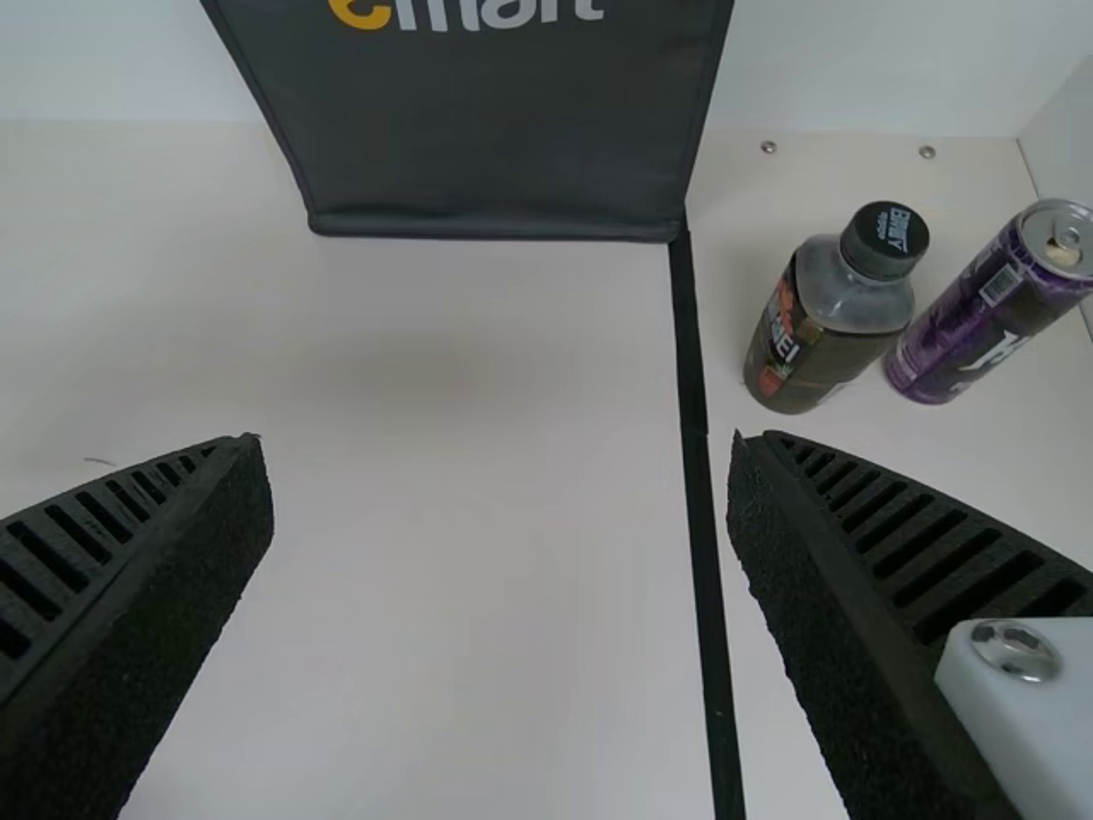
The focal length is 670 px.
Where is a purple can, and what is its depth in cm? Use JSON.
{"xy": [1034, 272], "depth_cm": 36.1}
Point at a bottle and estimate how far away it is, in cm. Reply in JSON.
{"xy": [841, 306], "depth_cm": 37.1}
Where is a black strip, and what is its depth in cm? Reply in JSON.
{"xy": [726, 778], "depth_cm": 38.3}
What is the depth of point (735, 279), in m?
0.534
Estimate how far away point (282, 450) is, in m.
0.464
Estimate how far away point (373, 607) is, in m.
0.420
